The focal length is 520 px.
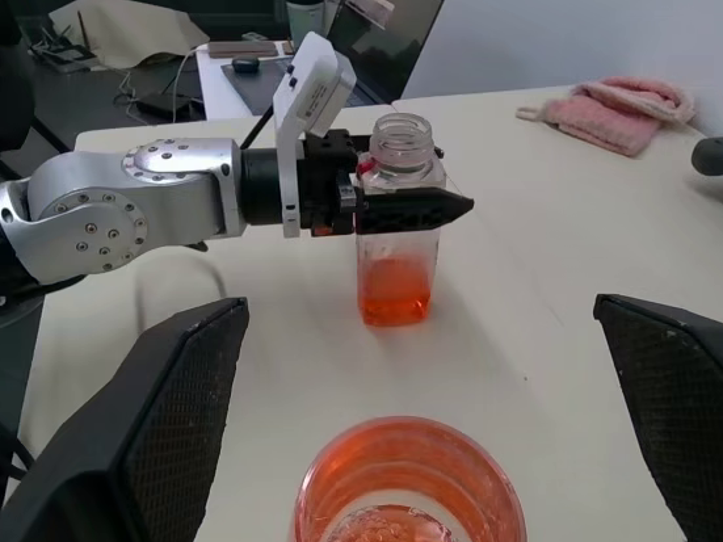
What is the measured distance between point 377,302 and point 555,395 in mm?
137

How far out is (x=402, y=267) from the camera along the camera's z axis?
0.352 m

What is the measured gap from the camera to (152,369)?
0.070 metres

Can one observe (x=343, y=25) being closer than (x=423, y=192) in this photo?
No

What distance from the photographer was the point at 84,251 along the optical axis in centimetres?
28.3

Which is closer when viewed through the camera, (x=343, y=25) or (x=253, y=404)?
(x=253, y=404)

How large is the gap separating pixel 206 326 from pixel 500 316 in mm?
347

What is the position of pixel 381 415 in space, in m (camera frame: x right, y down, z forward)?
(0.013, 0.092, 0.333)

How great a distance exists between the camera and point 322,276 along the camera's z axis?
0.424 metres

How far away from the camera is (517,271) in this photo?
1.458 ft

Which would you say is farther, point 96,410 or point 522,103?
point 522,103

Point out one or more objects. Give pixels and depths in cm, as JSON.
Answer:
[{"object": "uncapped bottle", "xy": [399, 239], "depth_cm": 33.3}, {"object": "little orange-red drink", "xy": [392, 295], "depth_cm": 37.0}]

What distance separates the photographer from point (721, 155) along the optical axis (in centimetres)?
51.5

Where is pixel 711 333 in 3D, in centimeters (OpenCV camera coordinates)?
(5.1, 0.9, 7.3)

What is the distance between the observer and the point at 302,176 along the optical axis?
11.64 inches

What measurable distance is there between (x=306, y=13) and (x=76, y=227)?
0.971 meters

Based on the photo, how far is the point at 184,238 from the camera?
0.306 meters
